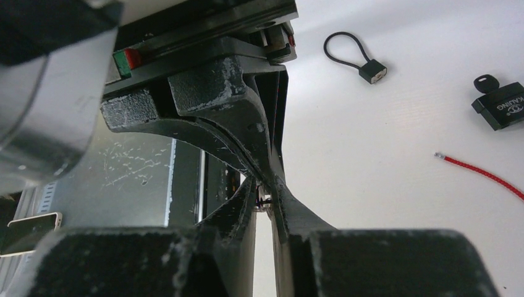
### How far do I need to slide sideways to line up with the small black padlock?
a. right by 0.31 metres
b. left by 0.31 metres
a.

### how far in front of the tool tip is the small black padlock, along the approach
a. 0.18 metres
b. 0.12 metres
a.

